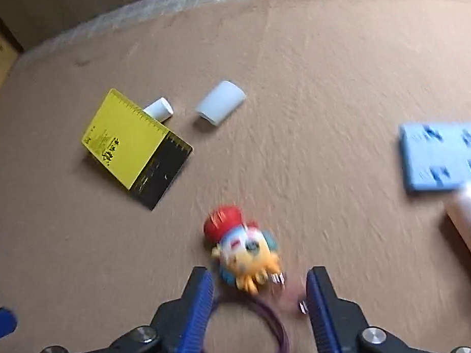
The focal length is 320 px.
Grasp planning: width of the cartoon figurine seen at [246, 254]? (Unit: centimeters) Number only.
3.0
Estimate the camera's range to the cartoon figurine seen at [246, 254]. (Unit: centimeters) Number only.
15.3
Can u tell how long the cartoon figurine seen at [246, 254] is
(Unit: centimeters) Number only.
4.8
